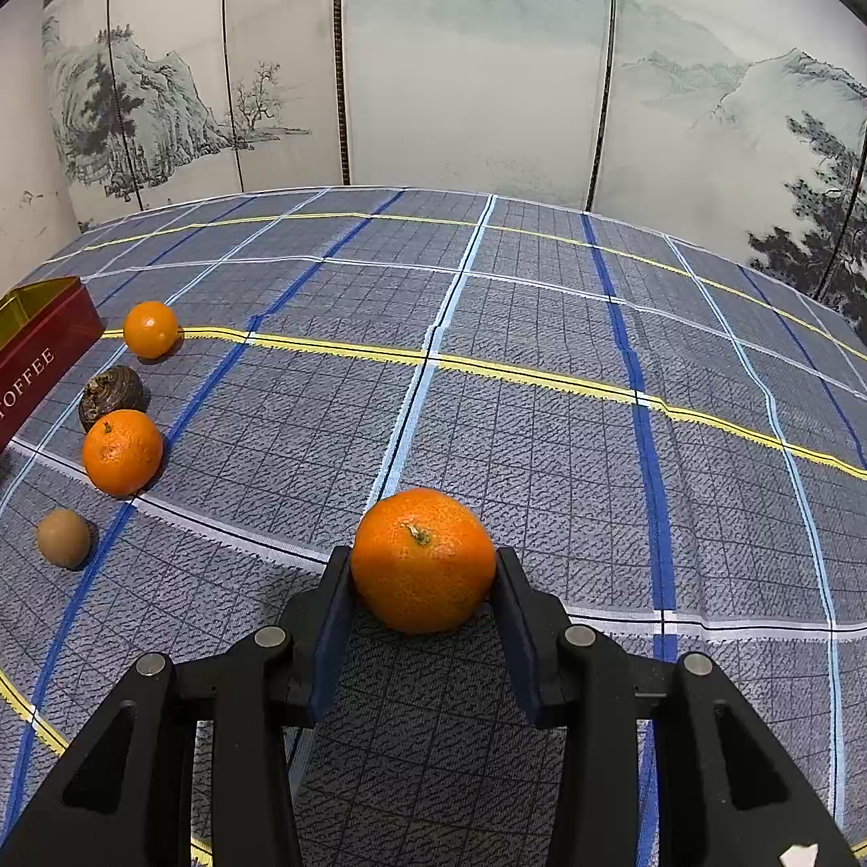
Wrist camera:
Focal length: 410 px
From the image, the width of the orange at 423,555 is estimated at 4 cm.
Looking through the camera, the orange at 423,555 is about 10 cm away.
